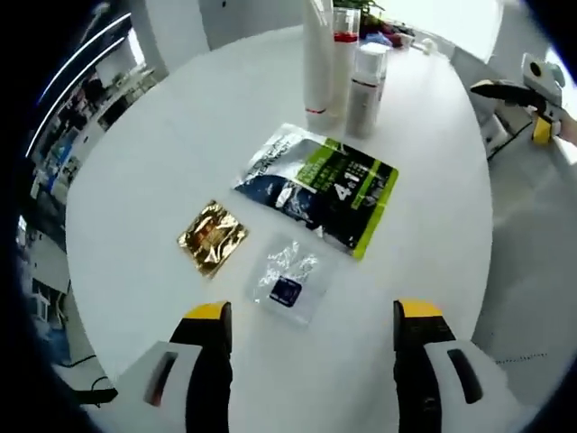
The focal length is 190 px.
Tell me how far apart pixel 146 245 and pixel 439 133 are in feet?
1.523

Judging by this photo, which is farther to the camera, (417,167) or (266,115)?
(266,115)

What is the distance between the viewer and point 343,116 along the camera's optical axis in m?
0.237

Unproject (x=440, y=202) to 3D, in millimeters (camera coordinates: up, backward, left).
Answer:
(23, -186, -159)

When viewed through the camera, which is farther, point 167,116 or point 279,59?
point 279,59

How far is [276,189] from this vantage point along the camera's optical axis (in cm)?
19.2

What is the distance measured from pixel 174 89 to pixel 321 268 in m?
0.661

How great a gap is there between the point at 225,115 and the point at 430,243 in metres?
0.344

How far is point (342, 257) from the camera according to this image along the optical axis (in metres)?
0.165

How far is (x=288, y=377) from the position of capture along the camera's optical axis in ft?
0.399

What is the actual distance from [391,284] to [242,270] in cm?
13.5

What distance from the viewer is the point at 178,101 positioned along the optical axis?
0.324 metres

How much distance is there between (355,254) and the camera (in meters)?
0.165

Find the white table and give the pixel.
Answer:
(135,181)

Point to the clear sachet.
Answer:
(287, 281)

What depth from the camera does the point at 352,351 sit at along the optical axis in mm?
131

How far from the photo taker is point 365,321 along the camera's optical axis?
14.1 cm

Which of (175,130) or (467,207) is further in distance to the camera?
(175,130)

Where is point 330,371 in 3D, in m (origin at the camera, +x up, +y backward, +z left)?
(-0.125, -0.123, -0.020)
